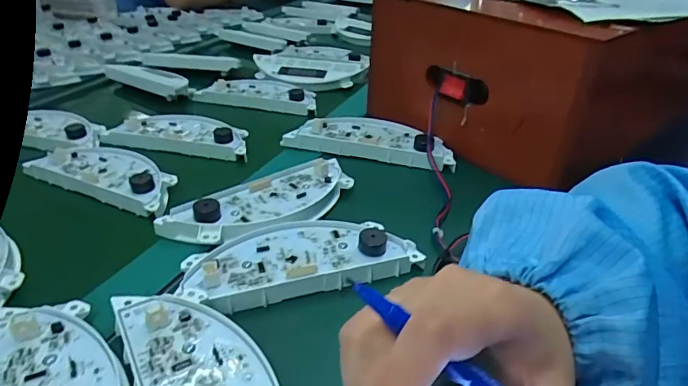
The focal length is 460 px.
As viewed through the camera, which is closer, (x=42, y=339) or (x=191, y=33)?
(x=42, y=339)

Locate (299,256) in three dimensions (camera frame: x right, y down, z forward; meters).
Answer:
(-0.033, 0.047, 0.343)

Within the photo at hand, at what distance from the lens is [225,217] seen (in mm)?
376

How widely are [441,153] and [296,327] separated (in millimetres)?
251

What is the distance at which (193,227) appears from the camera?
0.362m

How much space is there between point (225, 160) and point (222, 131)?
0.034 m

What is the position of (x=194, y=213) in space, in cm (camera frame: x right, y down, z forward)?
(-11.8, 1.6, 36.7)

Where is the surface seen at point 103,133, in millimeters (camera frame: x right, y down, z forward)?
(-289, -71, 557)

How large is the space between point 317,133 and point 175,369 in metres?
0.315

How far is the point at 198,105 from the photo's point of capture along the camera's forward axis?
68.2 cm

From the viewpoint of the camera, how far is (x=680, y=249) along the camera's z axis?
11.64 inches

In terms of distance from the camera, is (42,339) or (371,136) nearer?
(42,339)

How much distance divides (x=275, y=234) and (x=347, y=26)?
735 millimetres

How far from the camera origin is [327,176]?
0.439m

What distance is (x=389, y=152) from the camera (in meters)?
0.481

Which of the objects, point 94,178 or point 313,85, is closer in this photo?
point 94,178

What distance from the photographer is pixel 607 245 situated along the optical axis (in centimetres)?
23.7

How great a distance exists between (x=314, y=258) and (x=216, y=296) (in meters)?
0.075

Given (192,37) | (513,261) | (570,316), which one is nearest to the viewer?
(570,316)

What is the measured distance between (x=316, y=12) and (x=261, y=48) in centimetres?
30.5

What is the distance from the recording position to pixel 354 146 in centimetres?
49.6

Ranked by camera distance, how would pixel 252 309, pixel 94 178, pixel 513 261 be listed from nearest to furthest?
pixel 513 261, pixel 252 309, pixel 94 178

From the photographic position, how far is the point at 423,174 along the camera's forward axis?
48.2cm
